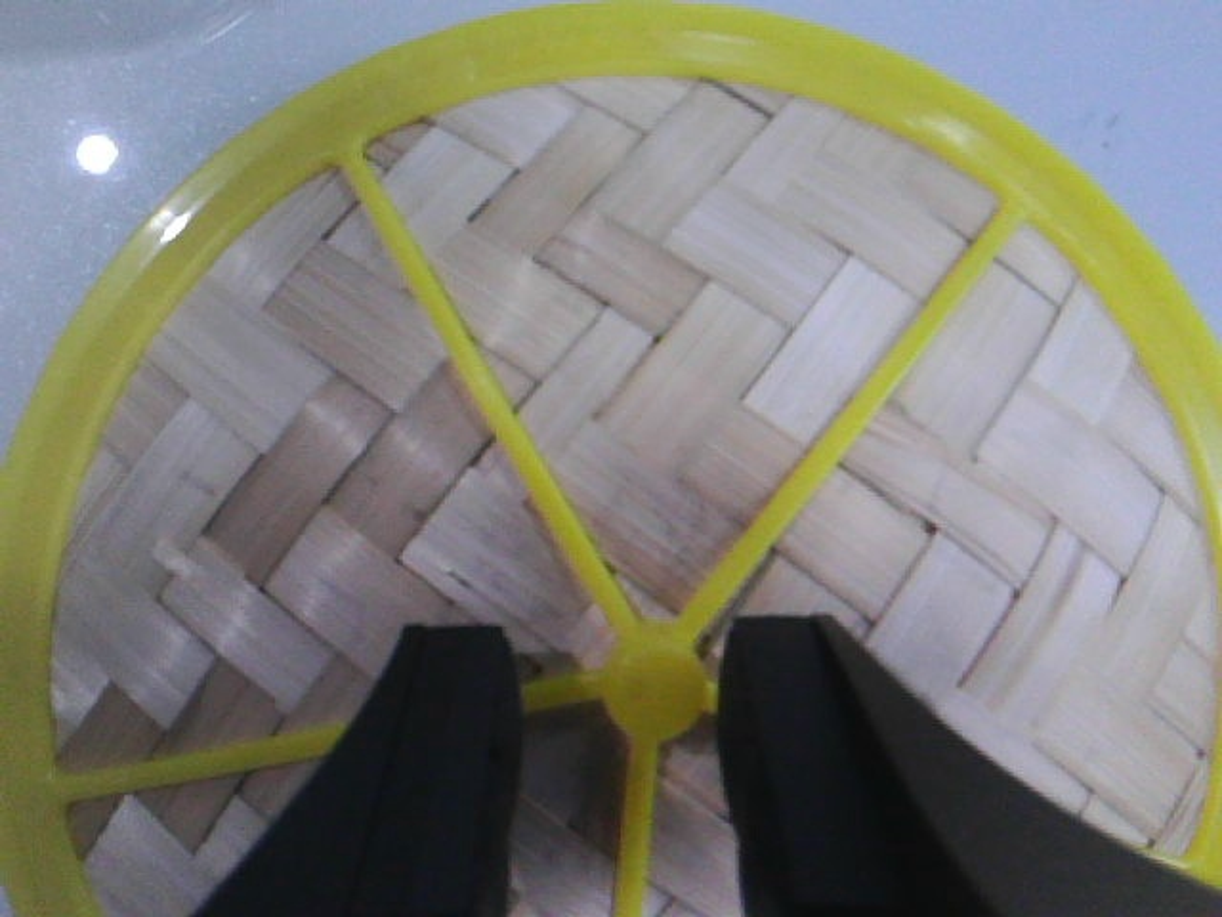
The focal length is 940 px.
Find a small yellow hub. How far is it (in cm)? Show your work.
Position in the image: (655, 682)
Endpoints: (617, 649), (692, 724)
Size in the image = √((692 − 617)² + (724 − 649)²) = 106 px
True size ≈ 1.5 cm
Depth = focal length × true size / size in the image = 940 × 1.5 / 106 = 13.3 cm
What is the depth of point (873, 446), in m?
0.14
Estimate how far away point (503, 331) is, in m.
0.15
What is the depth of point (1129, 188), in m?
0.19
